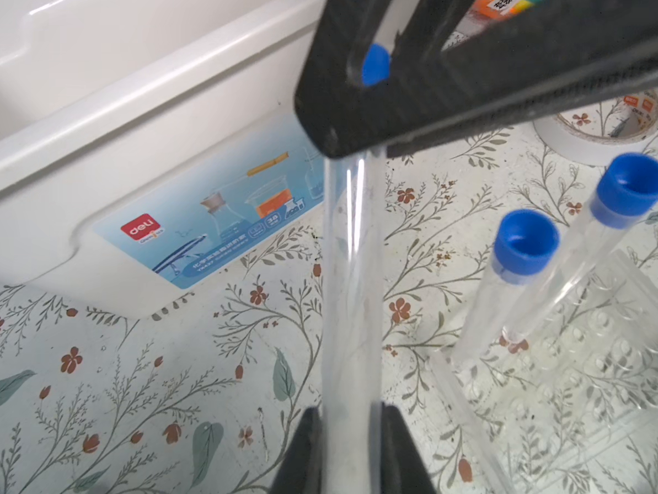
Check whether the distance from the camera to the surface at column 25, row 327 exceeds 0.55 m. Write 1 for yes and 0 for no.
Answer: 0
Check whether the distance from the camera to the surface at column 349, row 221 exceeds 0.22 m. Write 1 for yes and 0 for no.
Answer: 0
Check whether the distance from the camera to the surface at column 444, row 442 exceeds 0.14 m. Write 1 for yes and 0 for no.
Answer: 1
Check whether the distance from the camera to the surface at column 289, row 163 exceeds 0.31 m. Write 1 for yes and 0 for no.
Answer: 0
